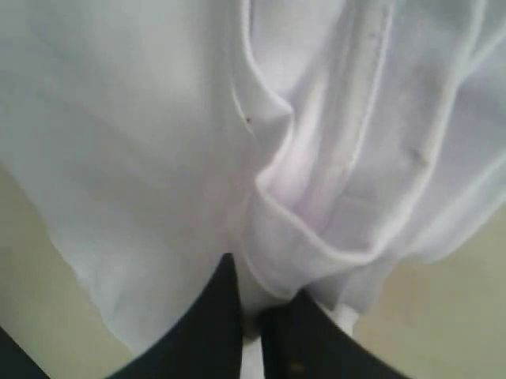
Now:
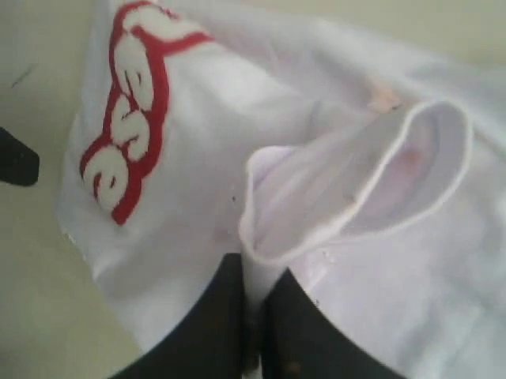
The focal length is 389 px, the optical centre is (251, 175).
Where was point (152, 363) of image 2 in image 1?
on the gripper
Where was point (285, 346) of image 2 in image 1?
on the gripper
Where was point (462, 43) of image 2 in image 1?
out of view
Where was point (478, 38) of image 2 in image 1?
out of view
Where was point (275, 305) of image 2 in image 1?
on the gripper
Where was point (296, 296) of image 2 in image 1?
on the gripper
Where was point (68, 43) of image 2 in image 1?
out of view
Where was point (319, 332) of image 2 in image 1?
on the gripper
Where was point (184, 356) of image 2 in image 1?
on the gripper
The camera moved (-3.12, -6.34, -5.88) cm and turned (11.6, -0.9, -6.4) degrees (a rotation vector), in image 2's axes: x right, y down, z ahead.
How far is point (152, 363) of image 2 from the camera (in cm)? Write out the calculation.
Same point in image 1: it moves with the camera, so can't triangulate
Estimated depth ~ 6.4 cm
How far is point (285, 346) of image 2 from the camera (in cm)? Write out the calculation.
Same point in image 1: it moves with the camera, so can't triangulate
Estimated depth ~ 7.1 cm
